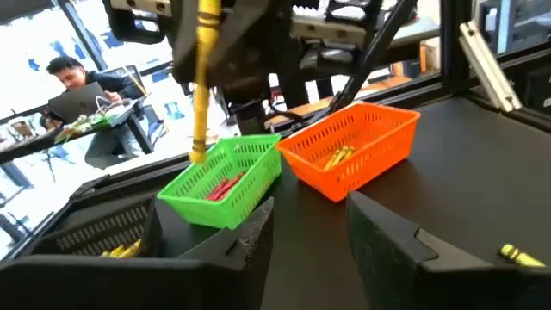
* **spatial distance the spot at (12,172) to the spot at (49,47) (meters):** 1.42
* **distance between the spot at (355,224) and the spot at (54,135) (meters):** 2.07
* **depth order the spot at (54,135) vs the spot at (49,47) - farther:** spot at (49,47)
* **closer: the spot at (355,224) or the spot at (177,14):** spot at (355,224)
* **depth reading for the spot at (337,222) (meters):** 0.30
